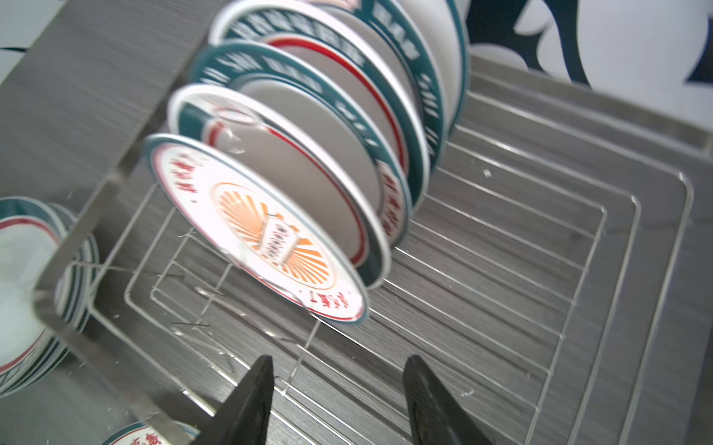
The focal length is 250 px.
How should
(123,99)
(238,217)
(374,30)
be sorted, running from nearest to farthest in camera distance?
(374,30)
(238,217)
(123,99)

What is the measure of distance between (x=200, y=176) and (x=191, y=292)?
179 mm

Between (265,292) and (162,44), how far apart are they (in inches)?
15.39

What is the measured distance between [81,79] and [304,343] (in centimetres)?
50.1

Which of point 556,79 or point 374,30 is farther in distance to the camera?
point 556,79

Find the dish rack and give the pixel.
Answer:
[660,271]

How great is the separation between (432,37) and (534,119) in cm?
22.4

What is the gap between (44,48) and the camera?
40.9 centimetres

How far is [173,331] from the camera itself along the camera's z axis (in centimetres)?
28.2

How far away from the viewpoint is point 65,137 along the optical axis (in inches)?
14.27

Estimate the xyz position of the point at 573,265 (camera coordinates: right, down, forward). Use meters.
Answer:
(0.231, 0.038, 0.248)

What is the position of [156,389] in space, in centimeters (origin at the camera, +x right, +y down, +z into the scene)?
(-19.9, 16.6, 27.0)

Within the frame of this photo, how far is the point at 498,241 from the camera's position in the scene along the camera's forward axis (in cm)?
26.1

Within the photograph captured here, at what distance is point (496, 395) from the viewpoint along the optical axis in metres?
0.232

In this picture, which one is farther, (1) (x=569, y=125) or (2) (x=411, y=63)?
(1) (x=569, y=125)

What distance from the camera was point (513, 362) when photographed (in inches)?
9.31

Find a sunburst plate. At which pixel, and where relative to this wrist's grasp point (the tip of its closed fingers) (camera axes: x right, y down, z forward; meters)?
[266,234], offset (-0.050, -0.044, 0.074)

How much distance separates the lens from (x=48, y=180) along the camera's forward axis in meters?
0.349

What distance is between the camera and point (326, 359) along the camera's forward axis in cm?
25.6
